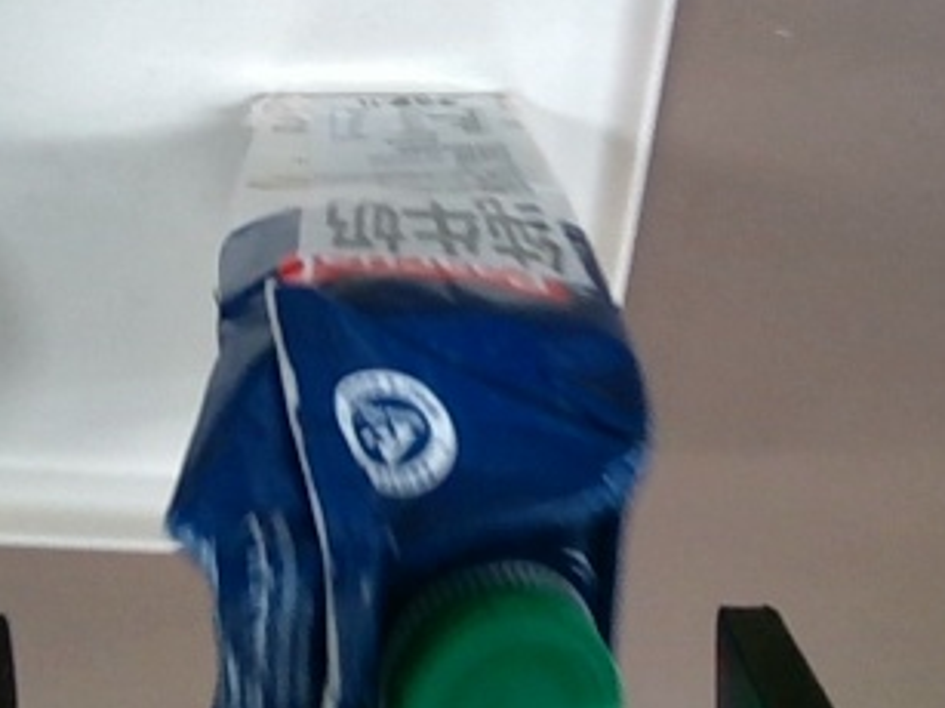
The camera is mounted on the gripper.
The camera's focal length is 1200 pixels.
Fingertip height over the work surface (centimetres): 19
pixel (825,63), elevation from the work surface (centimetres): 0
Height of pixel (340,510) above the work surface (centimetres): 19
